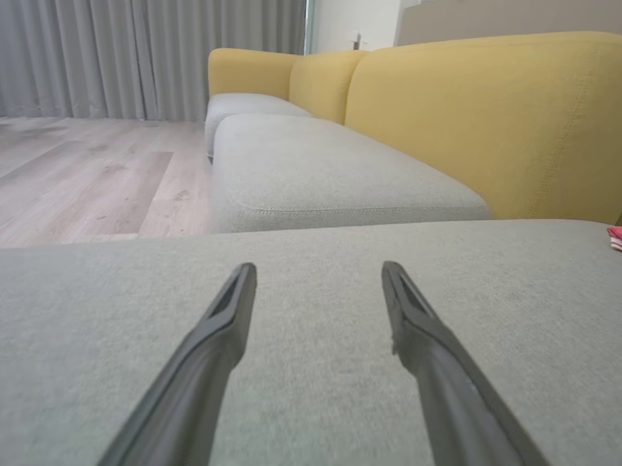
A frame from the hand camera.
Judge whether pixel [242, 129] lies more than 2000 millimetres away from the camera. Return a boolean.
False
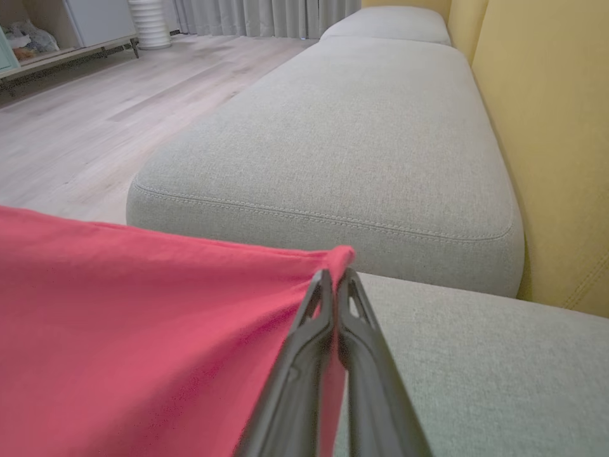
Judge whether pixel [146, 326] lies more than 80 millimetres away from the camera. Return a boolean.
True
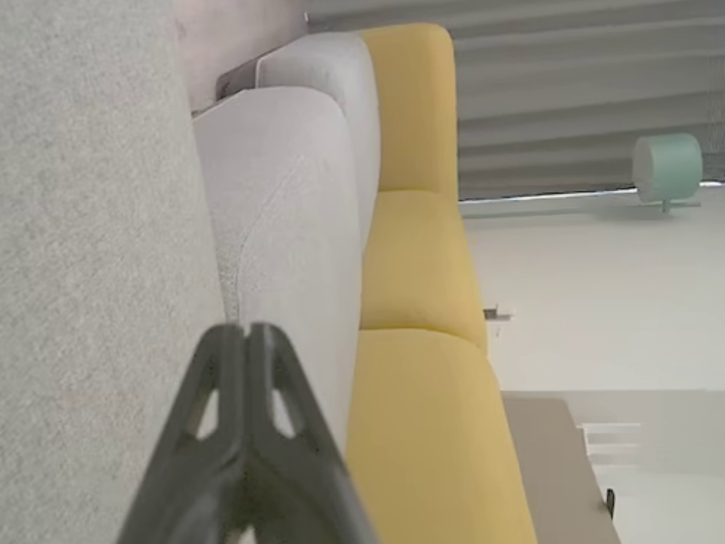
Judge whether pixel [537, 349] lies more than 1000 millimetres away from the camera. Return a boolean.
True
